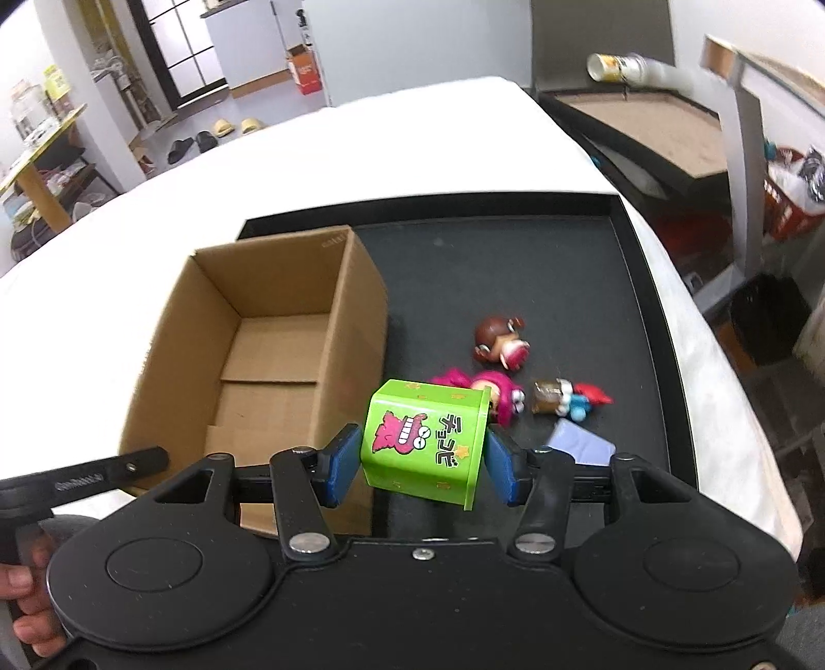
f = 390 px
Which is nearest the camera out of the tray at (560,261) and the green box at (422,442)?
The green box is closer.
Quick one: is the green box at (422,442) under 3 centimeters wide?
no
